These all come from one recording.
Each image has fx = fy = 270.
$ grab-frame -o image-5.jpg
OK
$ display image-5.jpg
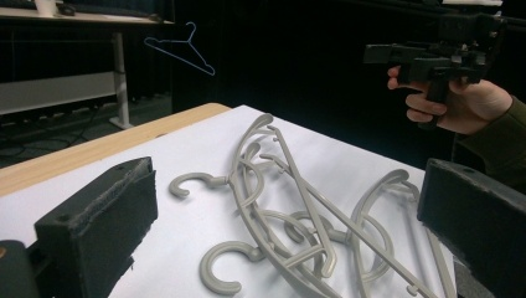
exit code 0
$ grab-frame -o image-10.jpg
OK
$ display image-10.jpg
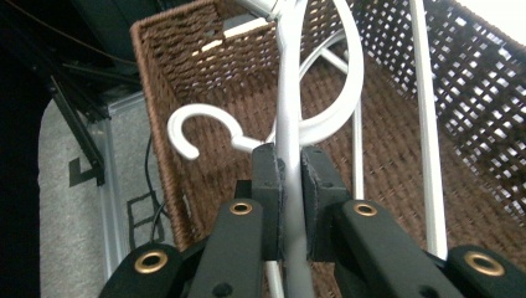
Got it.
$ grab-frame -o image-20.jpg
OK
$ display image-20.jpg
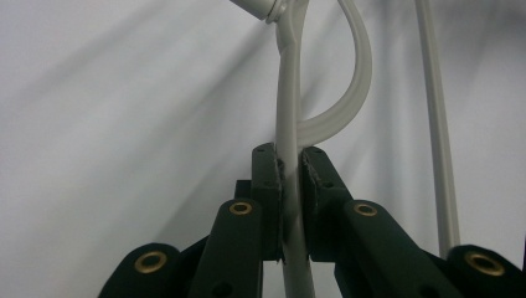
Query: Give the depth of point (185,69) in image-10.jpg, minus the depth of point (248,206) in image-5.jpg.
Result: -2.4 inches.
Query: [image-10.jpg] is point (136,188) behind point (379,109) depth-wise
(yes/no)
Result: Yes.
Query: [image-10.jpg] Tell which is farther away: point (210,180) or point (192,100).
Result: Point (192,100).
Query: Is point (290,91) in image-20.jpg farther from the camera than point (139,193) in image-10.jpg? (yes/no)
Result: No.
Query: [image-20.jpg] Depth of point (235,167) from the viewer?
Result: Roughly 6.2 inches.
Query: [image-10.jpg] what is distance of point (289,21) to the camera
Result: Roughly 5.4 inches.
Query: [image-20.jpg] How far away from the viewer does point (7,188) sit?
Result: Roughly 5.5 inches.
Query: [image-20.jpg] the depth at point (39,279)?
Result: Roughly 4.9 inches.
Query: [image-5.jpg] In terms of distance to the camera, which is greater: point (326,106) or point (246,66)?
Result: Point (246,66).
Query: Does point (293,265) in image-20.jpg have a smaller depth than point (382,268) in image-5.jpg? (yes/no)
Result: Yes.
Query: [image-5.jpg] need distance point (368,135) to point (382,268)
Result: Roughly 33.6 inches.
